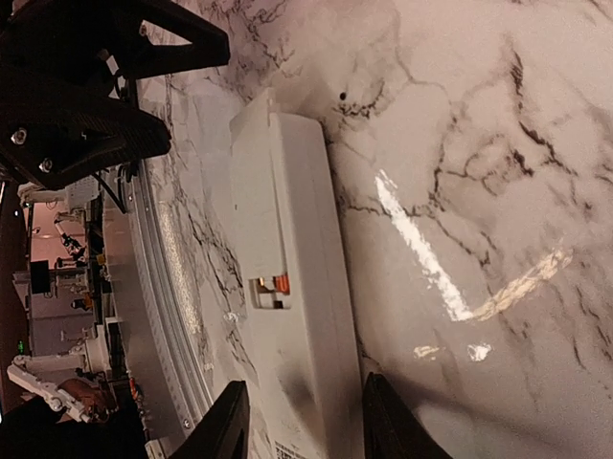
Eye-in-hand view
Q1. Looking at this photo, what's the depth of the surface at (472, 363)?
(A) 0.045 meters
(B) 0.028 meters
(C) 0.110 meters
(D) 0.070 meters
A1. D

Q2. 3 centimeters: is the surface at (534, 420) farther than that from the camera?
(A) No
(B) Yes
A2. B

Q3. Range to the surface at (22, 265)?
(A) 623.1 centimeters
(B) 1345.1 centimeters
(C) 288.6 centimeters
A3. C

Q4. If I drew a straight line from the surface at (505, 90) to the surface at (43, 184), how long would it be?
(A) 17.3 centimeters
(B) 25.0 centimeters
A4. A

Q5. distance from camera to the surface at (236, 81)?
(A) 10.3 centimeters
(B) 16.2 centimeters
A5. B

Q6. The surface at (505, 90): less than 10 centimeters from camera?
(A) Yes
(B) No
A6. A

